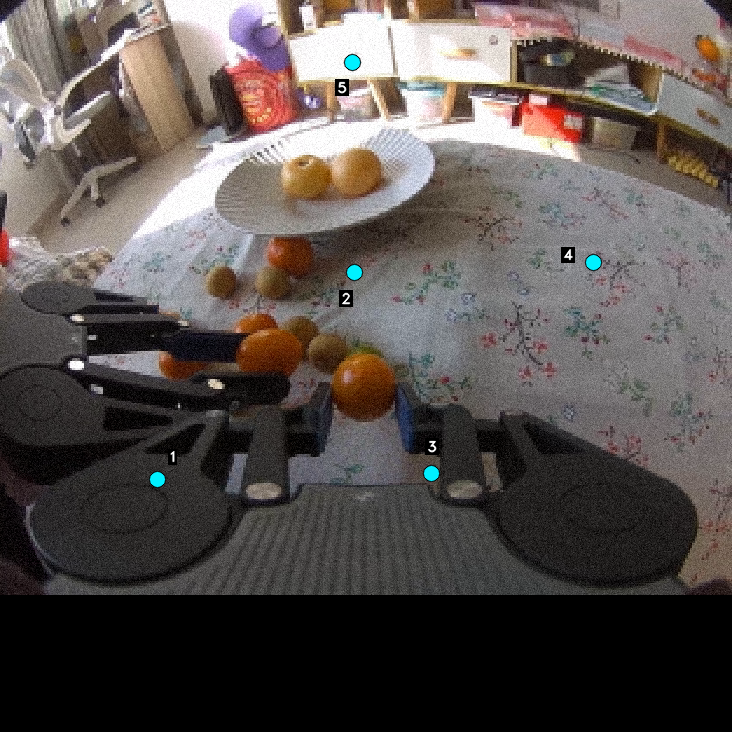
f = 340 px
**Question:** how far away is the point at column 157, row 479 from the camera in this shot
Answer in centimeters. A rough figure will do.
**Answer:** 5 cm.

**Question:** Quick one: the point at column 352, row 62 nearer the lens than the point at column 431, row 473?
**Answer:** No.

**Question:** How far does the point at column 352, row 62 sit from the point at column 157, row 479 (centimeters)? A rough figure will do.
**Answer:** 123 cm.

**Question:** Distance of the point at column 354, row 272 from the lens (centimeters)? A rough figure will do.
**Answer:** 26 cm.

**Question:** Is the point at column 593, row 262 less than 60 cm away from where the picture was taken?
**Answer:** Yes.

